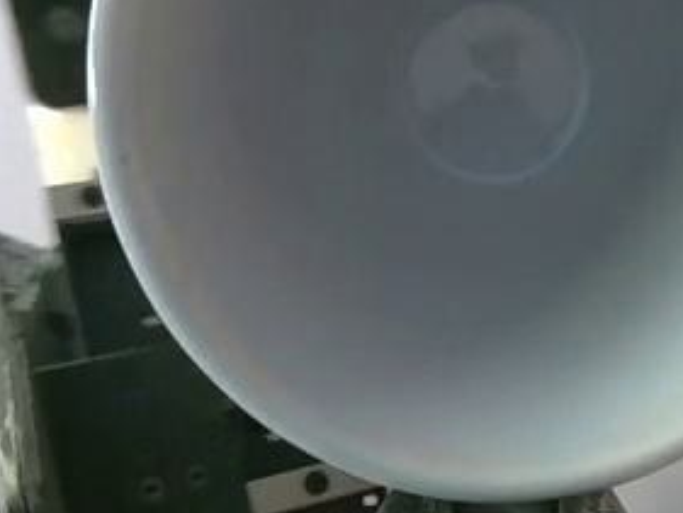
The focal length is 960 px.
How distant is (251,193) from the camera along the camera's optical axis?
12.5 centimetres

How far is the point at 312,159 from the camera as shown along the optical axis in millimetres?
135

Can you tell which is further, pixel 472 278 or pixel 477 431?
pixel 472 278

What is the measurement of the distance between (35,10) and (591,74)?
151mm

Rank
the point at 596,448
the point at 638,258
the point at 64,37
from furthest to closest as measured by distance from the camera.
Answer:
1. the point at 64,37
2. the point at 638,258
3. the point at 596,448

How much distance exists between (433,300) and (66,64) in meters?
0.148

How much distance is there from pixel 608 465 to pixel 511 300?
3.6 centimetres

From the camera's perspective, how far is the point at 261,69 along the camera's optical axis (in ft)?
0.418

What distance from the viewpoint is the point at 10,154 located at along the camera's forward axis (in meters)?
0.692

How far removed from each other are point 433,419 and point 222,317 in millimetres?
28

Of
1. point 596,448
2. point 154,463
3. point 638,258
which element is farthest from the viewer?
point 154,463

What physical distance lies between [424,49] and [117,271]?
0.124m

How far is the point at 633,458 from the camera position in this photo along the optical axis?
10.4cm

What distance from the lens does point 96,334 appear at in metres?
0.237

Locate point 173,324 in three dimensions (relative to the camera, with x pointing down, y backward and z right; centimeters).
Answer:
(0.7, -10.7, -1.7)

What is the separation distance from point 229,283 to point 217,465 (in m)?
0.110

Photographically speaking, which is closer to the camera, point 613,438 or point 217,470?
point 613,438

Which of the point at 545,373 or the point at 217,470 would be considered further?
the point at 217,470

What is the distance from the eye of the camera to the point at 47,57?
0.814ft

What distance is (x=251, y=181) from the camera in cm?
12.6

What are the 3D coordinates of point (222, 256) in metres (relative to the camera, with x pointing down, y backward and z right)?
(0.000, -0.117, -0.013)

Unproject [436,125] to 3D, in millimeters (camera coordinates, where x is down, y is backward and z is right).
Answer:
(-20, -147, 15)

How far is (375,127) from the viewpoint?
0.143 metres
